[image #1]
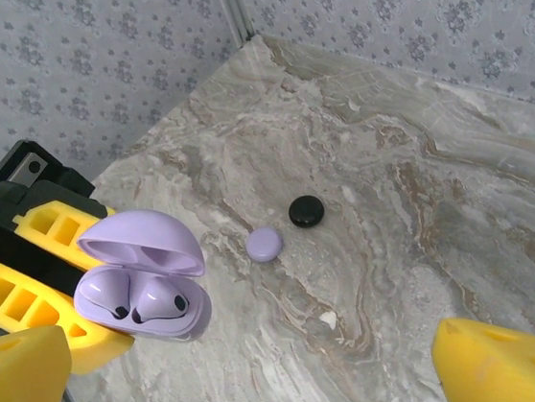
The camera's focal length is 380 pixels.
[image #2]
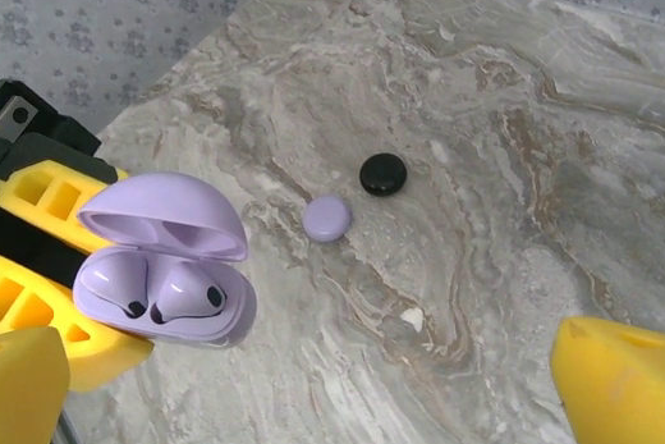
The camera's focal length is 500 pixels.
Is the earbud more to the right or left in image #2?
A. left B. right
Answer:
A. left
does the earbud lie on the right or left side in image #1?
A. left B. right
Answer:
A. left
